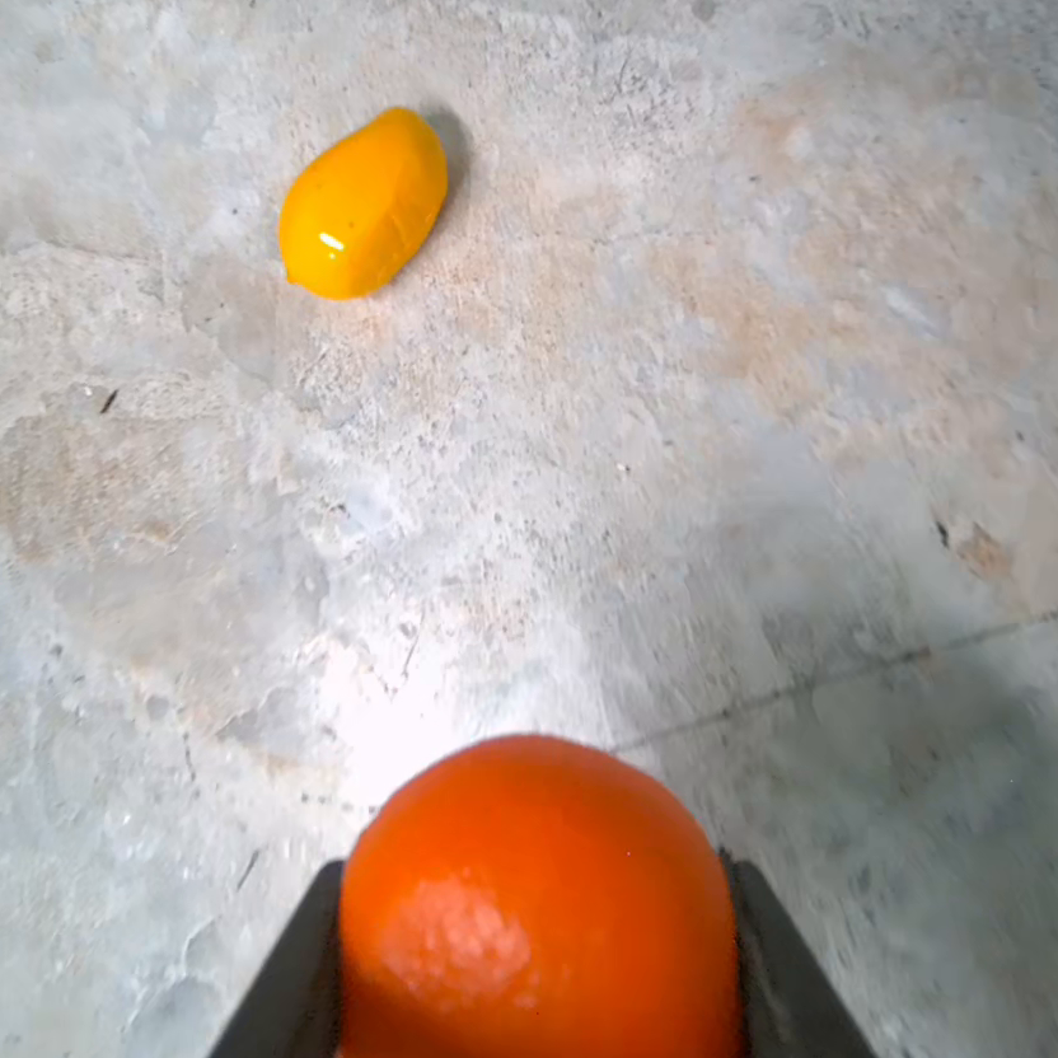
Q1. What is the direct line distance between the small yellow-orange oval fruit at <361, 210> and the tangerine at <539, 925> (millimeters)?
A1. 123 millimeters

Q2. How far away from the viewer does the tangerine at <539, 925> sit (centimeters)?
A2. 7.3 centimeters

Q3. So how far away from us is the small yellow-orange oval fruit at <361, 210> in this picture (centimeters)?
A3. 16.3 centimeters

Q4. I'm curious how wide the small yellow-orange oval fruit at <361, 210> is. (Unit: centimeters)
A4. 2.5 centimeters

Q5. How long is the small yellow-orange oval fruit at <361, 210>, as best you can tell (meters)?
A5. 0.039 meters

